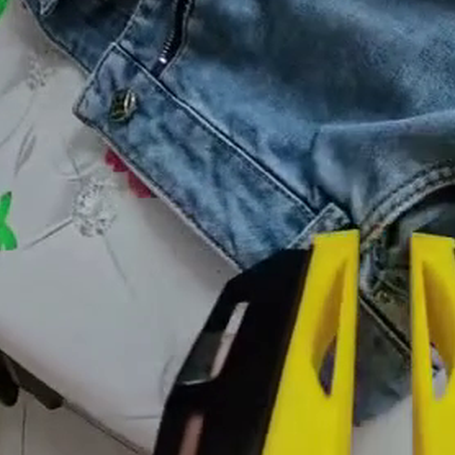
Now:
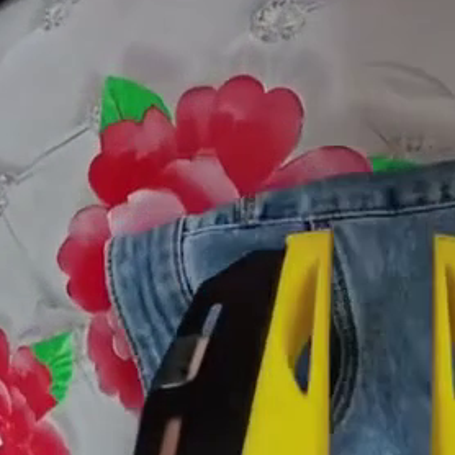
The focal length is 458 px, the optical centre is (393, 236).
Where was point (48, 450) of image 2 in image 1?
out of view
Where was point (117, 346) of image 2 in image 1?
out of view
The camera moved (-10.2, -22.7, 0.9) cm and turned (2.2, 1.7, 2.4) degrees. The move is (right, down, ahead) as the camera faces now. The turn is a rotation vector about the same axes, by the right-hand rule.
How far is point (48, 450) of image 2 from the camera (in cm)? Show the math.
Match in image 1: out of view, so can't triangulate
Depth: about 22.2 cm
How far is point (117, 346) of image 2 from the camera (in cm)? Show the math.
Match in image 1: out of view, so can't triangulate
Depth: about 22.4 cm
